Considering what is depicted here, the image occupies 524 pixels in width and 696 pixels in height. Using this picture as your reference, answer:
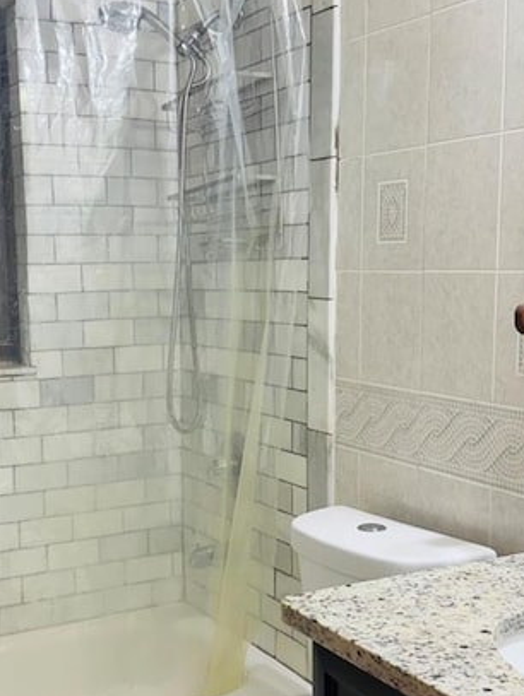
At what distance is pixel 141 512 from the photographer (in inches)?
96.8

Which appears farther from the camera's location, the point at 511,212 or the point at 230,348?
the point at 230,348

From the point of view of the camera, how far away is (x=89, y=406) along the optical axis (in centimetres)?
239

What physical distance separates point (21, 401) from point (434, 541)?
41.2 inches

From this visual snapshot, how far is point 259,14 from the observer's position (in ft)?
7.57

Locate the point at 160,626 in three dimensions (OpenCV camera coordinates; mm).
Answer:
(-260, 711, 2513)

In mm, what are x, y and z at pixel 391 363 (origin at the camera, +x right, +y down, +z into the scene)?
(270, 34, 2116)

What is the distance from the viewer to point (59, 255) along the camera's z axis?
7.54ft

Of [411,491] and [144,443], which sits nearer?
[411,491]

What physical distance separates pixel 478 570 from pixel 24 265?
1.27 metres

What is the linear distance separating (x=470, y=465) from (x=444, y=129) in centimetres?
64

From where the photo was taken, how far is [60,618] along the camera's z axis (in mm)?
2443

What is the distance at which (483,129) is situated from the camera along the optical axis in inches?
72.8

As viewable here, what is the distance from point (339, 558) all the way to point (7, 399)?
929mm

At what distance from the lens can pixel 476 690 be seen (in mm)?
1080

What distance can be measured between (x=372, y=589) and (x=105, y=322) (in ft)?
3.77

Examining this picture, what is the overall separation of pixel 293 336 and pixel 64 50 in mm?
822

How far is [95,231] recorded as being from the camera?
2314mm

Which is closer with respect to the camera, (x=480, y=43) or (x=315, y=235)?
(x=480, y=43)

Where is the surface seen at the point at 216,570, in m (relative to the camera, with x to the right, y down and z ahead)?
(-0.11, 0.55, 2.44)

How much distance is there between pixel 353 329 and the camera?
223 cm
